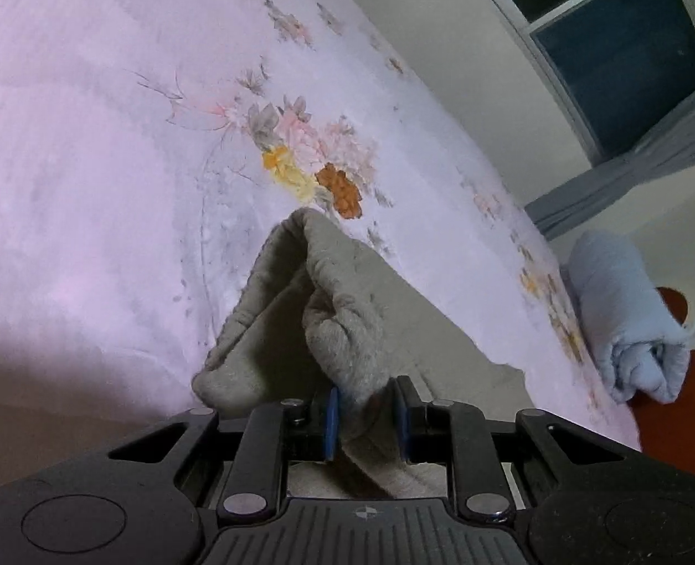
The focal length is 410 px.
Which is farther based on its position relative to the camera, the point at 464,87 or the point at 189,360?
the point at 464,87

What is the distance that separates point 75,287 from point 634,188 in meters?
2.277

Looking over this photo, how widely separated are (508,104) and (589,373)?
3.873 ft

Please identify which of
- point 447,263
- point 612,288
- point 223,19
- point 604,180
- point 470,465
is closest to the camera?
point 470,465

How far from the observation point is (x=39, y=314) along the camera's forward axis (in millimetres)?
121

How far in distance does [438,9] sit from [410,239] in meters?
1.402

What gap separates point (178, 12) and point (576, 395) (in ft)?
2.887

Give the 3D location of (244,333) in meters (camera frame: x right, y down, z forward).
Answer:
(-0.048, 0.024, 0.189)

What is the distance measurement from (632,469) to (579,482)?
0.042 feet

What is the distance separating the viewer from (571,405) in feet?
2.106

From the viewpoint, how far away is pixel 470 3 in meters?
1.315

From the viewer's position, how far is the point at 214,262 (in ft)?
0.683

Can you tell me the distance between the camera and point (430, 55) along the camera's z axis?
1.467m

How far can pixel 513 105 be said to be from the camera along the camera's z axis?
5.151 feet

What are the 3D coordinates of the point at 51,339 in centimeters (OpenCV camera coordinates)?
(-10.9, 2.0, 12.2)

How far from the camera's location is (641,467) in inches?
2.34

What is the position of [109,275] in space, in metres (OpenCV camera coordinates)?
(-0.101, -0.003, 0.155)

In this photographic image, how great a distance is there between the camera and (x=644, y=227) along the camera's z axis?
1.815 meters

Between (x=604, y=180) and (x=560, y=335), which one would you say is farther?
(x=604, y=180)

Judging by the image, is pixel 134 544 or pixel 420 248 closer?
pixel 134 544

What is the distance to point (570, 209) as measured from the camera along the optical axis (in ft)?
5.707

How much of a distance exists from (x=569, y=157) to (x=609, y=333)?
1.027 meters

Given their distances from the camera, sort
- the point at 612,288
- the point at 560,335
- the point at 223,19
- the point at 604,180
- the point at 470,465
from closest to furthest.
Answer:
the point at 470,465
the point at 223,19
the point at 560,335
the point at 612,288
the point at 604,180
